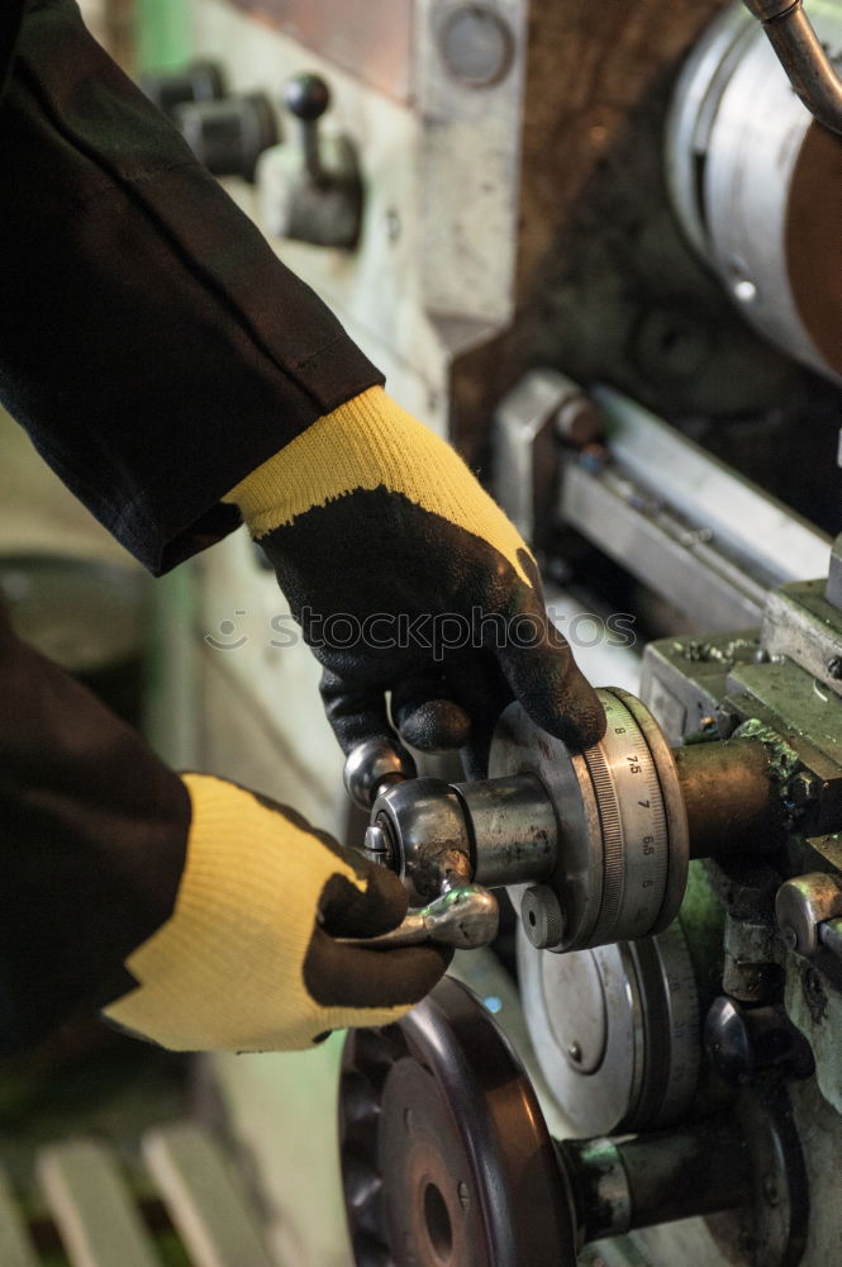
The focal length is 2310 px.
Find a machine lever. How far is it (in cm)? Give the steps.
Pixel: (445, 923)
Endpoints: (343, 943), (498, 909)
Apparent span = √((498 − 343)² + (943 − 909)²) = 159 px
Physical span ≈ 6.0 cm
Distance = focal length × physical span ÷ apparent span = 2310 × 6.0 ÷ 159 = 87.2 cm
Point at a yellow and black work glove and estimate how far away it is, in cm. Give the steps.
Pixel: (409, 585)
Endpoints: (299, 437), (572, 745)
Apparent span = √((572 − 299)² + (745 − 437)²) = 412 px
Physical span ≈ 17.3 cm
Distance = focal length × physical span ÷ apparent span = 2310 × 17.3 ÷ 412 = 97.0 cm
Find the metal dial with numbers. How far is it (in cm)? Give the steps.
Pixel: (607, 822)
Endpoints: (599, 693), (637, 936)
Apparent span = √((637 − 599)² + (936 − 693)²) = 246 px
Physical span ≈ 9.6 cm
Distance = focal length × physical span ÷ apparent span = 2310 × 9.6 ÷ 246 = 90.1 cm
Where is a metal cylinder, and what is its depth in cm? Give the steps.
Pixel: (656, 1177)
Endpoints: (572, 1192), (750, 1159)
Apparent span = √((750 − 572)² + (1192 − 1159)²) = 181 px
Physical span ≈ 7.6 cm
Distance = focal length × physical span ÷ apparent span = 2310 × 7.6 ÷ 181 = 97.0 cm
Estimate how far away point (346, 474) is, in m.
0.967
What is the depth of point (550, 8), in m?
1.244
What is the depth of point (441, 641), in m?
0.989
